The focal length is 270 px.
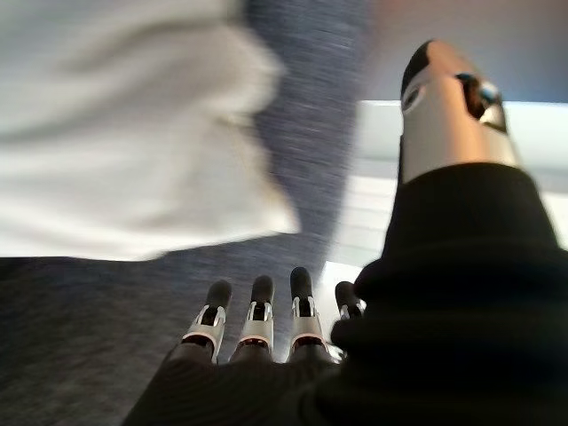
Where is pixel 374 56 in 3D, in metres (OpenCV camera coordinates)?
(0.110, -0.192, 0.327)

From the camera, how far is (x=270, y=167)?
0.287 metres

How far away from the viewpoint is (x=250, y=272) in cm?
28.8

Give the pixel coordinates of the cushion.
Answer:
(116, 132)

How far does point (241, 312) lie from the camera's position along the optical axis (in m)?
0.278

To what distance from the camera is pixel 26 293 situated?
25.4 cm

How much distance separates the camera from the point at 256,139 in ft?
0.920

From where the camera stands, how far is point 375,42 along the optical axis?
0.324 metres

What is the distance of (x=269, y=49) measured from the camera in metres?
0.254

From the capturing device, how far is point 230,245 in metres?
0.286
